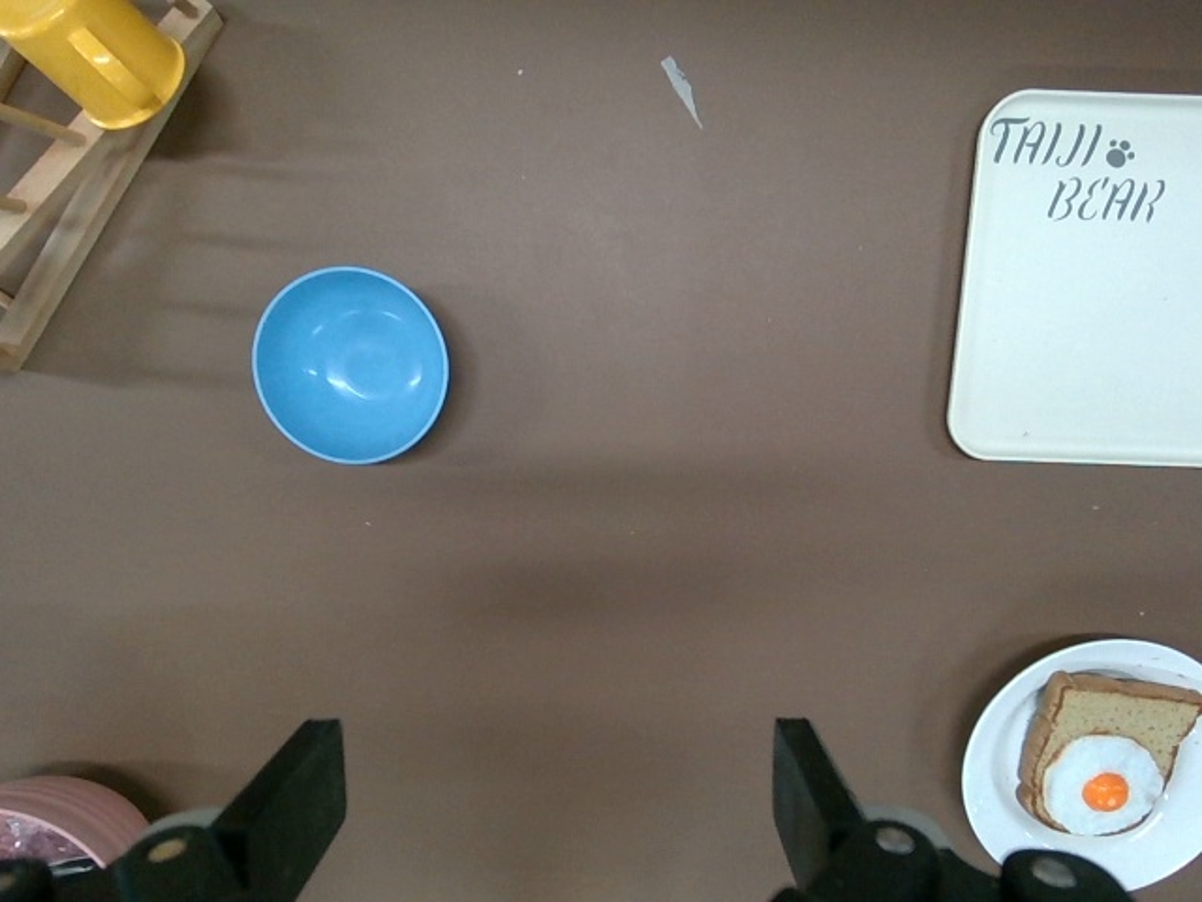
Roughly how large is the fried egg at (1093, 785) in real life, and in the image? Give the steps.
Actual size: about 9.3 cm
Edge pixels: (1043, 785), (1163, 785)
Size in pixels = 1163 - 1043 = 120 px
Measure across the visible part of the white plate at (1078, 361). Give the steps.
Actual size: about 26.3 cm
Edge pixels: (1074, 462), (1084, 92)
Size in pixels = sqrt((1084 - 1074)^2 + (462 - 92)^2) = 370 px
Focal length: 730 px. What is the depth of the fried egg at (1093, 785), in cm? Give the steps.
Distance from the camera = focal length * actual size / size in pixels = 730 * 9.3 / 120 = 56.6 cm
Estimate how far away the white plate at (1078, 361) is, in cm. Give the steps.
Distance from the camera = focal length * actual size / size in pixels = 730 * 26.3 / 370 = 51.9 cm
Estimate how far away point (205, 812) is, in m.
0.611
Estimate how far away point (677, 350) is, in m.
0.540
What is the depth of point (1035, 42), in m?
0.500
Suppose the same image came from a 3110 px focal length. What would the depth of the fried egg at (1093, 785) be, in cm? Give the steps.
Distance from the camera = focal length * actual size / size in pixels = 3110 * 9.3 / 120 = 241.0 cm
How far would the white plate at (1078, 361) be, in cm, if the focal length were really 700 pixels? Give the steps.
Distance from the camera = focal length * actual size / size in pixels = 700 * 26.3 / 370 = 49.8 cm
